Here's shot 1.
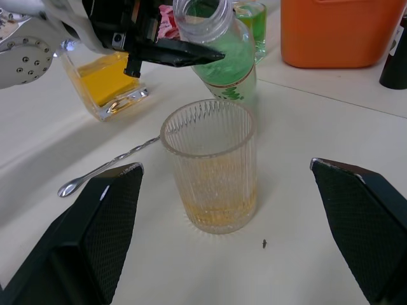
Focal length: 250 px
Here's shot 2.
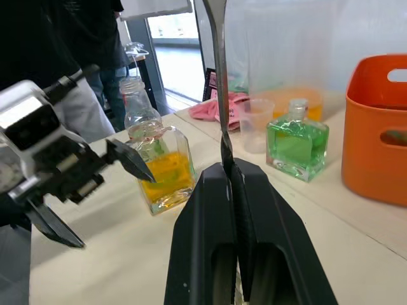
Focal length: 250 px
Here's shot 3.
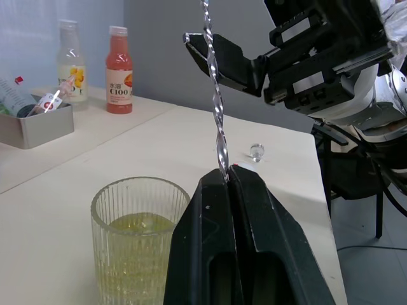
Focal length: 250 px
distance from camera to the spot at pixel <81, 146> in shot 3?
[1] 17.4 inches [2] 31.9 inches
1

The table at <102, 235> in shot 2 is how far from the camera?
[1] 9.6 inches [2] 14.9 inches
2

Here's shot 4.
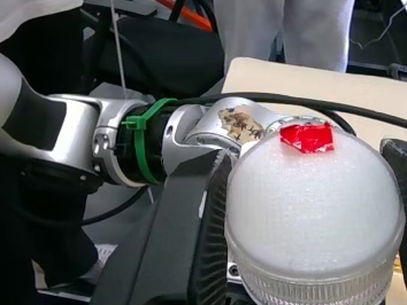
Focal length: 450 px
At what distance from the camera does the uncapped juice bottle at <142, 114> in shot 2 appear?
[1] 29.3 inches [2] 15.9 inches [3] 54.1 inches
2

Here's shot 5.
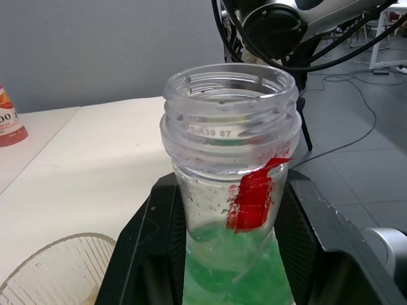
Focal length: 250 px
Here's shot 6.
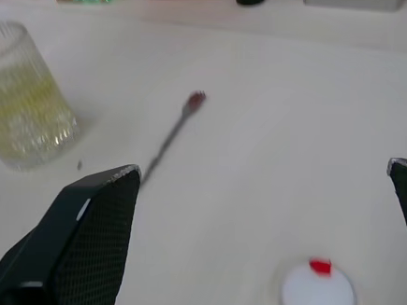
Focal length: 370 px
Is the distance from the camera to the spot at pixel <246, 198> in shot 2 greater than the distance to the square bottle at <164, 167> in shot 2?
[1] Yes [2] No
2

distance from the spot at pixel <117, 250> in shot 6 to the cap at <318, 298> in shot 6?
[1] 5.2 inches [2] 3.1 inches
1

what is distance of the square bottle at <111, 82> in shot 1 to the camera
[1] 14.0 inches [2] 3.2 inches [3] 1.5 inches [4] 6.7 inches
1

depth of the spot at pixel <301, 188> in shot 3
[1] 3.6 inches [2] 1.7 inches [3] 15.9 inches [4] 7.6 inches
3

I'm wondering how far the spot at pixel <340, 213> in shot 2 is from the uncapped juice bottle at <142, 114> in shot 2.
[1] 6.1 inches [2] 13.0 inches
2

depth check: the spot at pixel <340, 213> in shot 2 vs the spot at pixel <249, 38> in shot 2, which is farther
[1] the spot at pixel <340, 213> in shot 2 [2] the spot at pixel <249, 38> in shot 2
2

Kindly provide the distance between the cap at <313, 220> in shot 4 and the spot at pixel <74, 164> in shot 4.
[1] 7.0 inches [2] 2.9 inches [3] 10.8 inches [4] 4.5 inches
3

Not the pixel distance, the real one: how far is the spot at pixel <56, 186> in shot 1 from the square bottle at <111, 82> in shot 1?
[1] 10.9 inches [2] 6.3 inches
2

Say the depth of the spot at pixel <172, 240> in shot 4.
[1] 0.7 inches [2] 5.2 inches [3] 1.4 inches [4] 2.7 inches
4

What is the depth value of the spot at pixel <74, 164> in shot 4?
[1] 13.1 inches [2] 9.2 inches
1

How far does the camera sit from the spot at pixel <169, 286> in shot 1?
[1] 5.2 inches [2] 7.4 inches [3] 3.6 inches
2

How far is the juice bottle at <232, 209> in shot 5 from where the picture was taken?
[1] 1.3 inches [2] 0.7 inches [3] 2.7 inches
3

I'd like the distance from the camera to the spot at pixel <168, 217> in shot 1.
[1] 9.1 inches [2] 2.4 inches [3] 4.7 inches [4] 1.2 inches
1

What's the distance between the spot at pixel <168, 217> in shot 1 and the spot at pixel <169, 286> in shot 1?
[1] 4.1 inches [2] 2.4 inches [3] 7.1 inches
2

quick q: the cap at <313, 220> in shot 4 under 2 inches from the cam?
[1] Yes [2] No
2

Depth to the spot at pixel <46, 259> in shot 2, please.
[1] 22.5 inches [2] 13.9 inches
2

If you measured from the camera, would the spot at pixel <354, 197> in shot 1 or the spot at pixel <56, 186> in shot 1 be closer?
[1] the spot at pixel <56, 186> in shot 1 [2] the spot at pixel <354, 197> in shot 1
2

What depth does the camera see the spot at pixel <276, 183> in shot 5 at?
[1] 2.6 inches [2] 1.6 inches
1

